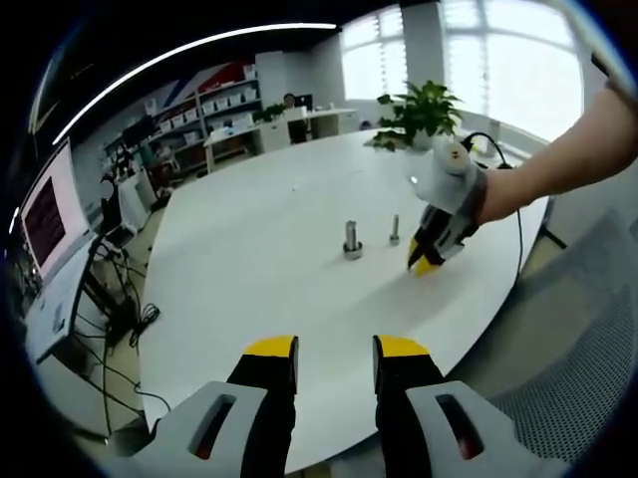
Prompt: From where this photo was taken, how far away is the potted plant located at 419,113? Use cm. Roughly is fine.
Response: 72

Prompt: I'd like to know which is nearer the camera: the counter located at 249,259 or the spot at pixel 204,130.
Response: counter located at 249,259

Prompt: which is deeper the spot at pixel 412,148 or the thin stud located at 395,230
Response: spot at pixel 412,148

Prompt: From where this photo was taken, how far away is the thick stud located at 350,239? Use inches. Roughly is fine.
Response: 14

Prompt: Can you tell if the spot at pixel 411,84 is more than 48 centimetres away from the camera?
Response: yes

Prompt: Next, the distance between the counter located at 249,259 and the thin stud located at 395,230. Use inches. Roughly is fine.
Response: 11

